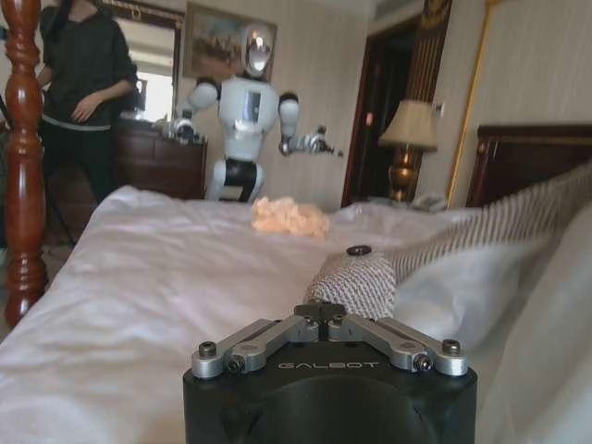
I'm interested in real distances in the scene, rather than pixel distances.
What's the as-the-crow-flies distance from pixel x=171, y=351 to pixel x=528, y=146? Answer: Approximately 219.6 cm
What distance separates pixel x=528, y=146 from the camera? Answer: Approximately 201.7 cm
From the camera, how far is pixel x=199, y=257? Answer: Approximately 85.2 cm
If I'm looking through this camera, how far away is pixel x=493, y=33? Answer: Approximately 232.7 cm
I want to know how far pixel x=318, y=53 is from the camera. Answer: Approximately 361.6 cm
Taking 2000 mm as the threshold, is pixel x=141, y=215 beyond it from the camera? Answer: No
